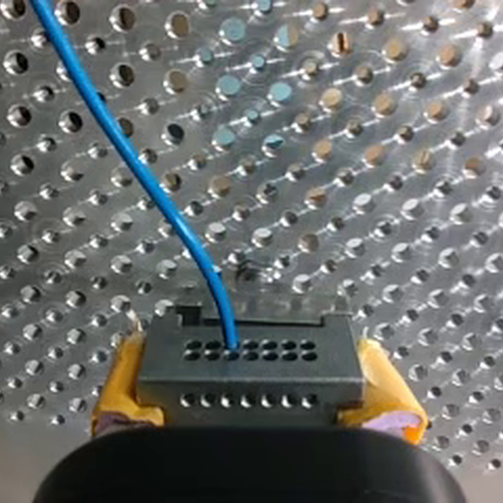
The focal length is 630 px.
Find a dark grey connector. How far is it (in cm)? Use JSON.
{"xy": [250, 363], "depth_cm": 11.8}
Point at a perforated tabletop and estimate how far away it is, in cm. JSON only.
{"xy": [476, 210], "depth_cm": 26.2}
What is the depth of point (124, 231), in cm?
27.1
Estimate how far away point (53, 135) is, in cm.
25.2
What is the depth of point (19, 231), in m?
0.272
